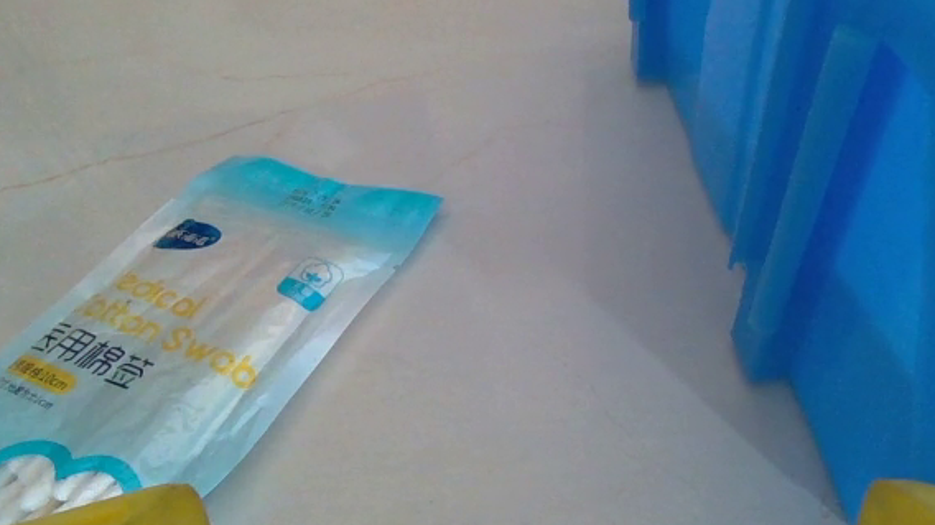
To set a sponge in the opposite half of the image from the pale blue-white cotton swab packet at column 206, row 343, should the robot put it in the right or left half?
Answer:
right
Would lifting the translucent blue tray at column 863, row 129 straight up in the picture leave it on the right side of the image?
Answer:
yes
